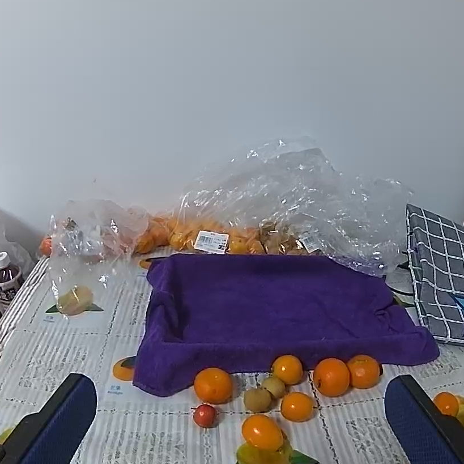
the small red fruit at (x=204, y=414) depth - 32.2 cm
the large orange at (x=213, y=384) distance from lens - 34.6 cm
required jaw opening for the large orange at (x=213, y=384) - 4.1 cm
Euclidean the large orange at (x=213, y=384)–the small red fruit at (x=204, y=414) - 3.5 cm
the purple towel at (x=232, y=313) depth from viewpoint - 48.3 cm
